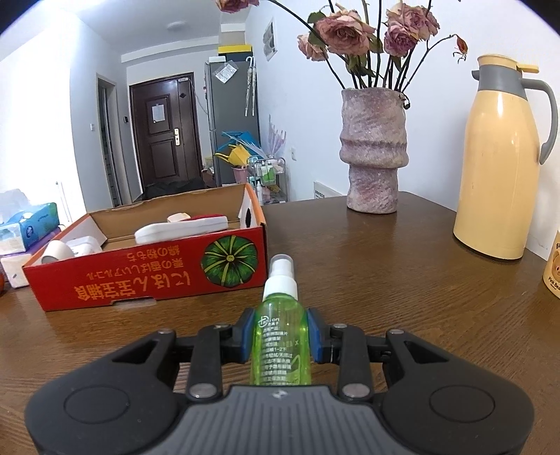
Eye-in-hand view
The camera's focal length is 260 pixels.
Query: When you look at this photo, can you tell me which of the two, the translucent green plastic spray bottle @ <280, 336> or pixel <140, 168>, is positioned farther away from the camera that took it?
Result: Pixel <140, 168> is further away.
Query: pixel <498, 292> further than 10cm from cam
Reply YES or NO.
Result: YES
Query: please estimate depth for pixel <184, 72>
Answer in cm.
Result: It's roughly 336.9cm from the lens.
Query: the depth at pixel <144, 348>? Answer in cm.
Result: I'd say 7.5cm.
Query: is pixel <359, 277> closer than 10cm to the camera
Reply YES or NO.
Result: NO
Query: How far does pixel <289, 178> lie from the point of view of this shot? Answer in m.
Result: Close to 1.894m.
